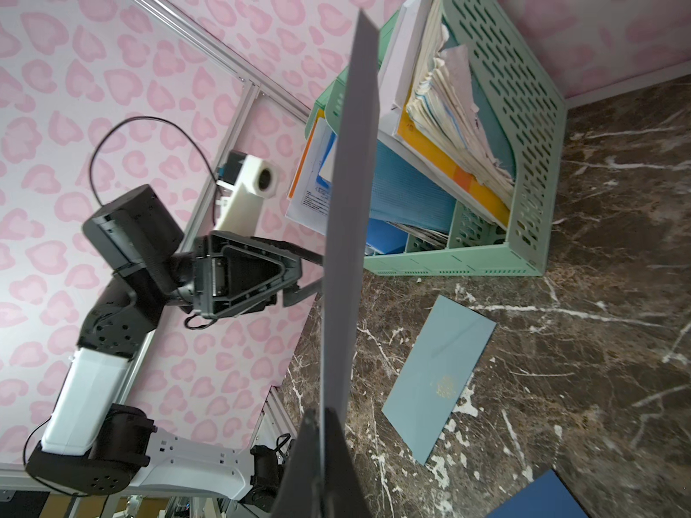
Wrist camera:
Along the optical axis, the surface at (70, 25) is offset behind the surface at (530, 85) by 15 cm.
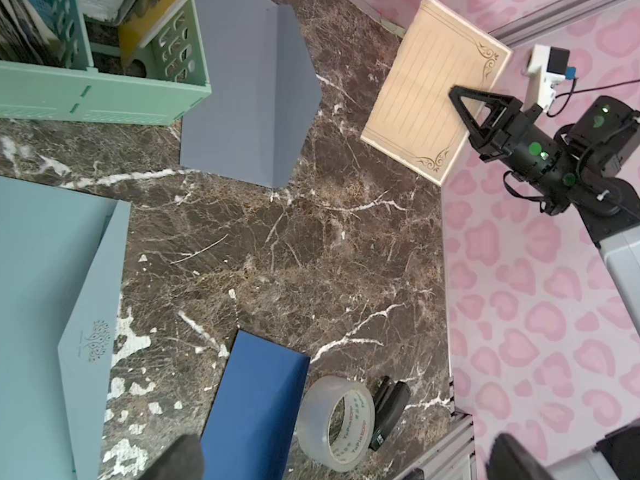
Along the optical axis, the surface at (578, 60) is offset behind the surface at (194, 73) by 32 cm.
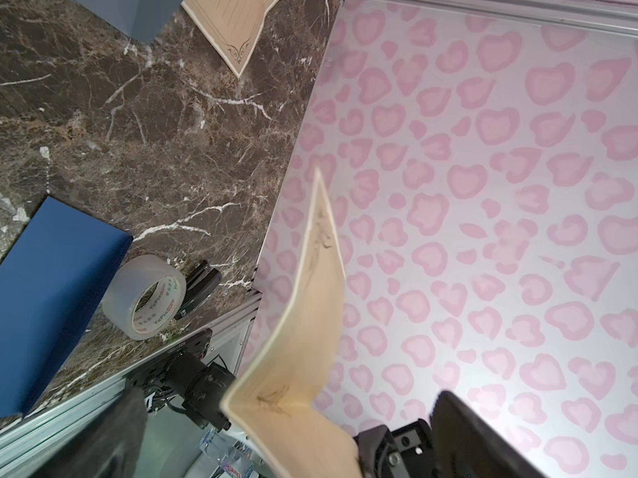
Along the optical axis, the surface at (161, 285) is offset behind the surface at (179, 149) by 6 cm.
